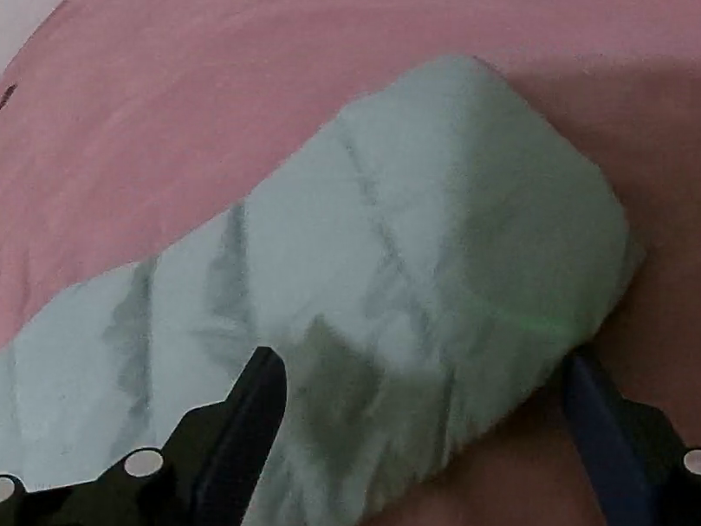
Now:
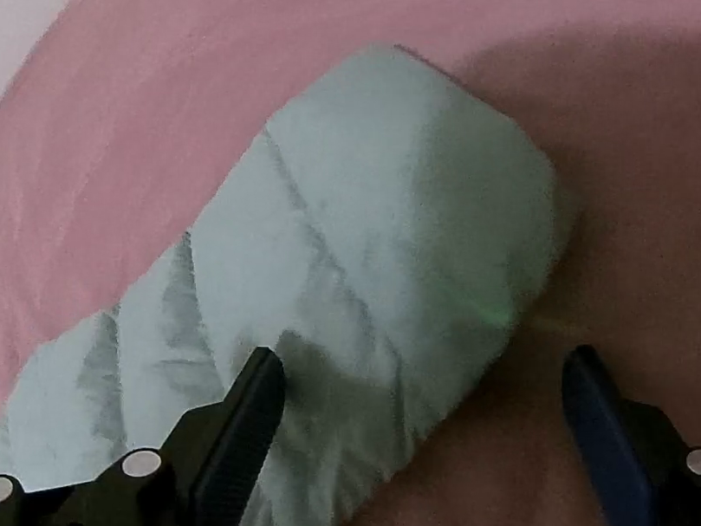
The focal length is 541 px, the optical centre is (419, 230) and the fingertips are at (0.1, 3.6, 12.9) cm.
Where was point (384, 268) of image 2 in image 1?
[450, 279]
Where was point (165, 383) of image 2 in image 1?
[202, 351]
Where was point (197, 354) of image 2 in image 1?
[240, 329]
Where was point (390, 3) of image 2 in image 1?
[467, 7]
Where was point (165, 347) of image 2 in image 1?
[207, 315]
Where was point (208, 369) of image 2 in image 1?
[249, 342]
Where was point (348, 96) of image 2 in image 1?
[434, 101]
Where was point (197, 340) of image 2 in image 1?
[241, 314]
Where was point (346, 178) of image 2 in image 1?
[422, 184]
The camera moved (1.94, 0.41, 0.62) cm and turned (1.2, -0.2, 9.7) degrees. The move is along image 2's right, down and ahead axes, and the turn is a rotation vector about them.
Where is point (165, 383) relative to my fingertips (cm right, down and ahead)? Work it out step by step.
In image 1: (202, 351)
Lens distortion: too large to triangulate
Depth ≈ 15.4 cm
Right of the camera ≈ -8.1 cm
Down from the camera ≈ 4.9 cm
From the fingertips = (right, down, depth) - fingertips = (-8.1, 4.9, 15.4) - (0.1, 3.6, 12.9) = (-8.2, 1.3, 2.5) cm
Would the fingertips close on that exact spot? no
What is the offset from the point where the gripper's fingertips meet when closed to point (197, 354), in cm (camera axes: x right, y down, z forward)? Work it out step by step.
In image 1: (240, 329)
Lens distortion: too large to triangulate
Depth ≈ 15.2 cm
Right of the camera ≈ -6.8 cm
Down from the camera ≈ 3.8 cm
From the fingertips = (right, down, depth) - fingertips = (-6.8, 3.8, 15.2) - (0.1, 3.6, 12.9) = (-6.9, 0.2, 2.3) cm
Would the fingertips close on that exact spot? no
